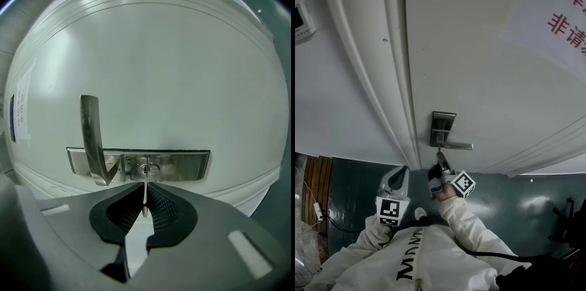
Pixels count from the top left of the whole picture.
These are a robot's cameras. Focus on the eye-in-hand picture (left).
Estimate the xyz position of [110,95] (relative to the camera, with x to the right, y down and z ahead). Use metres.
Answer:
(-0.060, -0.086, 0.130)

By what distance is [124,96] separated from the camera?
0.429 ft

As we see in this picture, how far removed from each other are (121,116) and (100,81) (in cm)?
7.9

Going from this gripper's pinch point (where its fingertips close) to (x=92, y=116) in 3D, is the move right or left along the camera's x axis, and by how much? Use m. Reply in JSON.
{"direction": "left", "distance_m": 0.063}

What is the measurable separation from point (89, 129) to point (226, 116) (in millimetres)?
246

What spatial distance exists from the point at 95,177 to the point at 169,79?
0.643ft

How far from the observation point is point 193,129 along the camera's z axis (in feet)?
0.469

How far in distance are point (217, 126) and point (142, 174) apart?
180mm

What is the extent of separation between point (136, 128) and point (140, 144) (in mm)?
28

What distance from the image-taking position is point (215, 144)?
0.492 ft

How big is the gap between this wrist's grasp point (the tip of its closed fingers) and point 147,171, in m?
0.052

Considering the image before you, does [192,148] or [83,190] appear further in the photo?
[83,190]

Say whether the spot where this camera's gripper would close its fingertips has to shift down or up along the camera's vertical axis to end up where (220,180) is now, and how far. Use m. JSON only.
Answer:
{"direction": "down", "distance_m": 0.041}

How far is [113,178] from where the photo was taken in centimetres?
16.4

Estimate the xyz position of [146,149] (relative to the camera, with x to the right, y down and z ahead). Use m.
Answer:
(0.003, 0.007, 0.153)

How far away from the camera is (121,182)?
167 millimetres

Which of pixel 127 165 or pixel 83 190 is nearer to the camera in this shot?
pixel 127 165

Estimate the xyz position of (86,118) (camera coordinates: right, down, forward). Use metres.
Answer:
(-0.072, -0.033, 0.090)

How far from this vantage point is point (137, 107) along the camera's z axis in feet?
0.444

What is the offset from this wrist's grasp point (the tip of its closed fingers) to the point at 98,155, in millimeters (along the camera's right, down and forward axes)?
(-62, -37, 4)

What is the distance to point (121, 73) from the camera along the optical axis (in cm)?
12.0

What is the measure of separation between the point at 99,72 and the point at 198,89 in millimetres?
183

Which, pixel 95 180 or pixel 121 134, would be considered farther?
pixel 121 134

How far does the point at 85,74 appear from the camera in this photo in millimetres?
119

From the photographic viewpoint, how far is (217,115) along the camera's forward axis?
0.135 m
